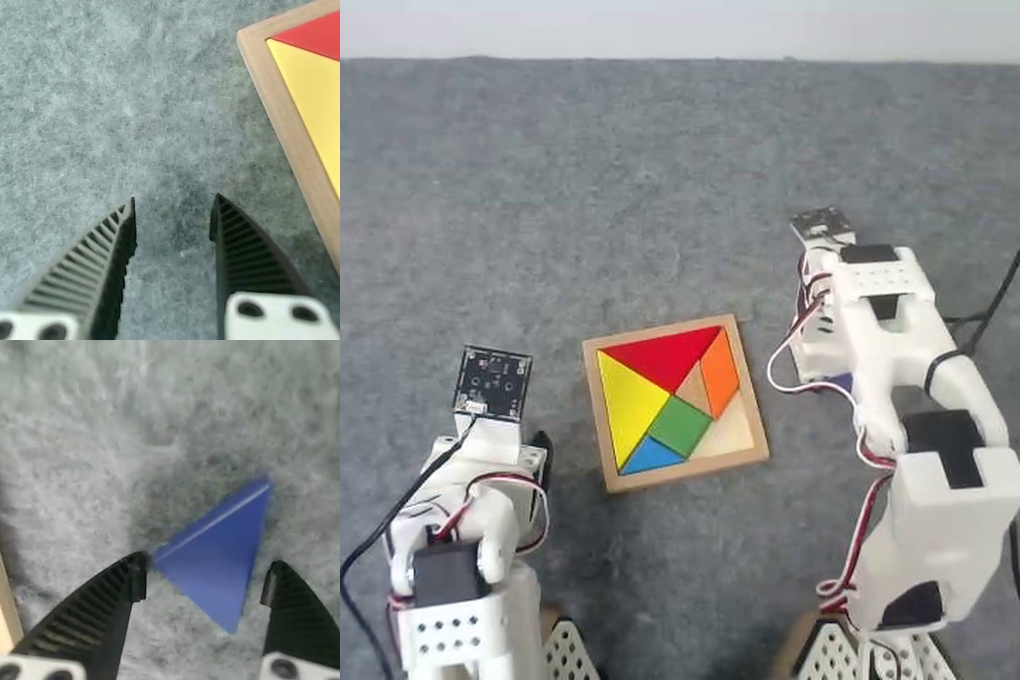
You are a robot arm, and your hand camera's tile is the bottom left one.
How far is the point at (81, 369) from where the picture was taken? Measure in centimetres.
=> 8.4
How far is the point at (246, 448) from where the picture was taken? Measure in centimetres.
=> 9.4
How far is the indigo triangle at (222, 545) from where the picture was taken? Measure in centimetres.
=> 11.2
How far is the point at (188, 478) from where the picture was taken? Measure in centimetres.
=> 9.9
